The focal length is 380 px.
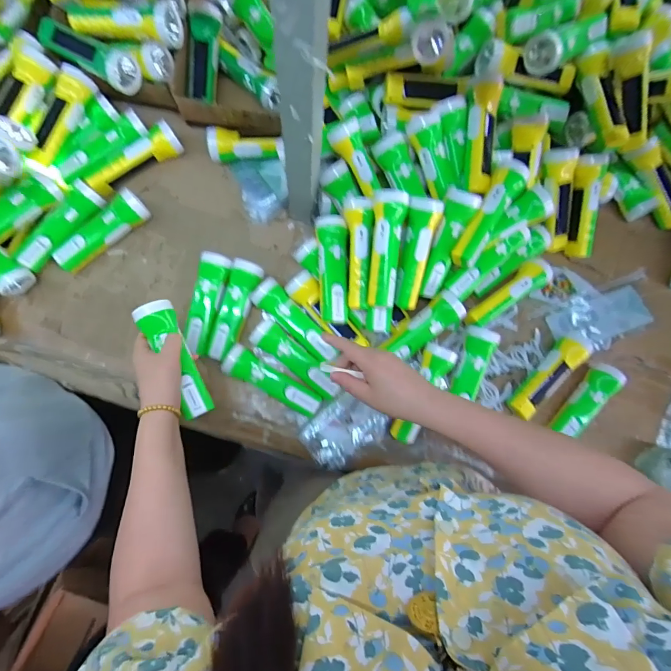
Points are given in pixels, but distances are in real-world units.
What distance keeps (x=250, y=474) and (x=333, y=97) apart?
1.27 meters

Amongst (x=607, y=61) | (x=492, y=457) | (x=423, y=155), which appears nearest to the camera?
(x=492, y=457)

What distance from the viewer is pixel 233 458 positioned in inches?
57.97

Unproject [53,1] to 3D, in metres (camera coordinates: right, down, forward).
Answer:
(-0.482, -0.570, 0.656)

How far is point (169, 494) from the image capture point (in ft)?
1.45

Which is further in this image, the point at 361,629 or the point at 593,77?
the point at 593,77

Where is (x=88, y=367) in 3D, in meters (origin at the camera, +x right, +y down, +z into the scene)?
(-0.428, 0.056, 0.666)

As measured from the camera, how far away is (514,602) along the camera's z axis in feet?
0.77

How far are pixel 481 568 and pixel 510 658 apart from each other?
60mm

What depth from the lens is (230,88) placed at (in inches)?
28.83

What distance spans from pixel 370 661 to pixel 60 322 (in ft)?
2.35

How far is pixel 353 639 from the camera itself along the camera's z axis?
0.22 metres

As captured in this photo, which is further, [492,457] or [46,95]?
[46,95]

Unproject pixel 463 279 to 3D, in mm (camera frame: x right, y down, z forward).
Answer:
(218, -96, 655)

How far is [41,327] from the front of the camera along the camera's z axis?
0.67m

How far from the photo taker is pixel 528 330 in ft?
2.42

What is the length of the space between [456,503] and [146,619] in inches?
10.09

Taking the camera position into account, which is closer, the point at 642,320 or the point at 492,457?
the point at 492,457

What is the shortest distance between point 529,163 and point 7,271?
88.5 cm

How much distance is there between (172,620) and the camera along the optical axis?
293 millimetres

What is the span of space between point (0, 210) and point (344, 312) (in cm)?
55.5

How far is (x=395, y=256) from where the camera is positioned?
1.927 ft

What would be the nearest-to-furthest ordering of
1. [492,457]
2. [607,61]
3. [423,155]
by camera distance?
1. [492,457]
2. [423,155]
3. [607,61]
